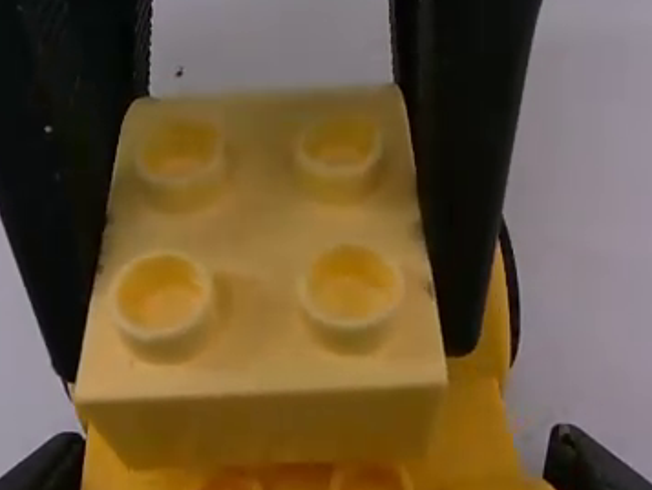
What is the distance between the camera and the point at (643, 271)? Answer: approximately 120mm
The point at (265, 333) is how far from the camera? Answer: approximately 71mm
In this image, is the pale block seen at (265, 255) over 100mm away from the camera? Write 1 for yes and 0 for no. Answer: 0
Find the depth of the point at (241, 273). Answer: approximately 75mm
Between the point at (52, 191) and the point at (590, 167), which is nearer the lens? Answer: the point at (52, 191)
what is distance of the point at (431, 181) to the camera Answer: approximately 70mm
